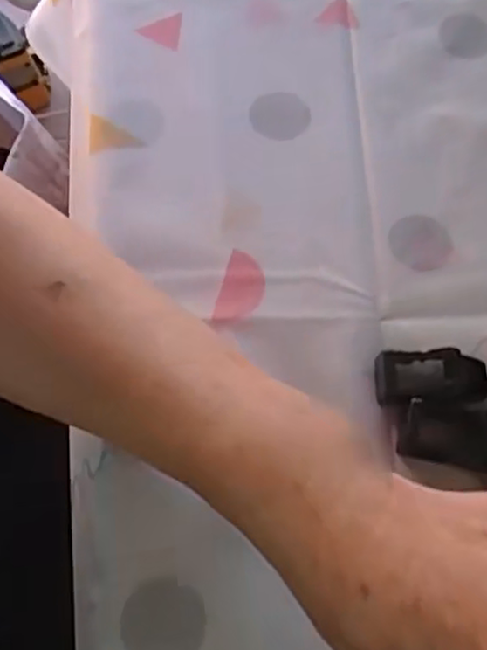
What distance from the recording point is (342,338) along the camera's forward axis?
312 millimetres

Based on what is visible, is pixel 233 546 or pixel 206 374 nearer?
pixel 206 374

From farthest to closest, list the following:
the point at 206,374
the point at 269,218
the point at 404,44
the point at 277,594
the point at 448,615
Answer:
1. the point at 404,44
2. the point at 269,218
3. the point at 277,594
4. the point at 206,374
5. the point at 448,615

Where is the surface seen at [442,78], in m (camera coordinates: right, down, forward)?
(0.111, -0.138, 0.365)

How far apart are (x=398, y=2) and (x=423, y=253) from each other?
16.4 centimetres

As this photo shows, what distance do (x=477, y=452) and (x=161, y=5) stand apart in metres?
0.300

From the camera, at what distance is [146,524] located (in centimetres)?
28.6

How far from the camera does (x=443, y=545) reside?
207 mm

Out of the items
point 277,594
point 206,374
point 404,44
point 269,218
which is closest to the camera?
point 206,374

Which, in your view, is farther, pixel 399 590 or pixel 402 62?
pixel 402 62

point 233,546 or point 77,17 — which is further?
point 77,17

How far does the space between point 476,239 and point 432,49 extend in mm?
121

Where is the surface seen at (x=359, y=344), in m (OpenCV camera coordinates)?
(0.054, 0.009, 0.311)

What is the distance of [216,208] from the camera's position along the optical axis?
0.342 m

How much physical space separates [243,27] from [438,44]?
0.111 meters

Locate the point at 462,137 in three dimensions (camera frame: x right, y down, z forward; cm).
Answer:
(11.8, -10.1, 35.2)

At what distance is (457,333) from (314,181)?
0.105 meters

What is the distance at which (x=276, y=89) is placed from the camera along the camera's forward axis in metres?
0.362

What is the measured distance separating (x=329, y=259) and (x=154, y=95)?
0.134 meters

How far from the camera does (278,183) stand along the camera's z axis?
346 mm

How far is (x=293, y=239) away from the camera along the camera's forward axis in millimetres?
331

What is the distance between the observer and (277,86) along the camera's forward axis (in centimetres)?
36.2

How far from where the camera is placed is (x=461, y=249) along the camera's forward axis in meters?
0.331
